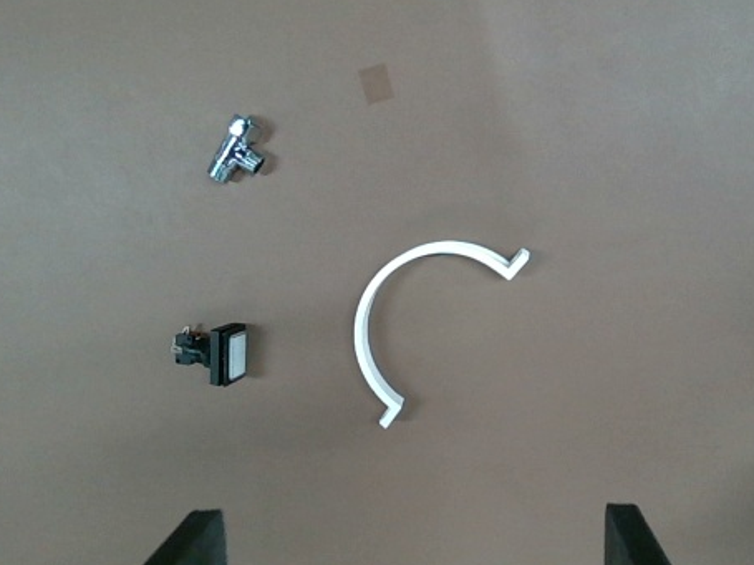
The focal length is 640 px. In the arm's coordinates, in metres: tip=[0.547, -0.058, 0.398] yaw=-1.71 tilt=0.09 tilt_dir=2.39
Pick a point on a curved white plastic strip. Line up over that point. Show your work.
Curved white plastic strip: at (507, 269)
Going straight down, the gripper lands at: (472, 272)
Gap right in the picture ≈ 0.031 m
Gap up in the picture ≈ 0.005 m
Picture right, in the arm's axes = (cos(yaw), sin(yaw)) = (cos(-1.71), sin(-1.71)) = (-0.139, -0.990)
Picture up, in the arm's axes = (-sin(yaw), cos(yaw)) = (0.990, -0.139)
Move = gap right × picture right + gap up × picture up = 0.031 × (-0.139, -0.990) + 0.005 × (0.990, -0.139) = (0.001, -0.031) m
Goal = tip + move = (0.547, -0.058) + (0.001, -0.031) = (0.548, -0.089) m
Distance to move = √(0.001² + (-0.031)²) = 0.031 m
Lined up already (within 0.02 m)? 0.031 ≥ 0.02, so no
